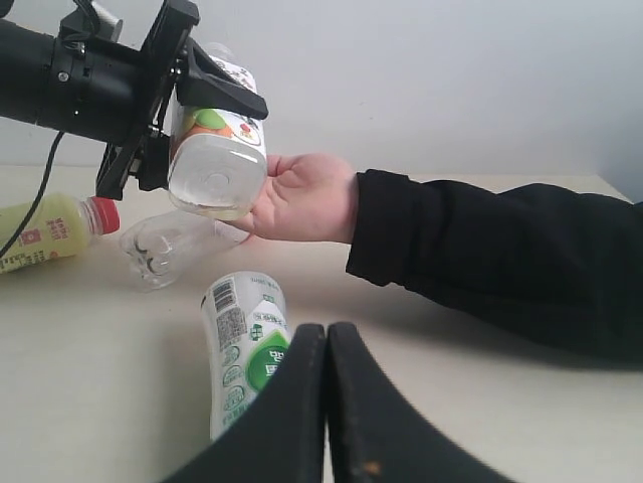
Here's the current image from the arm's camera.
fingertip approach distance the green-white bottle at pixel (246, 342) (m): 0.164
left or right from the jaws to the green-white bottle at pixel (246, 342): left
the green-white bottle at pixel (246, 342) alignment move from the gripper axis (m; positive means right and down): -0.046, 0.105
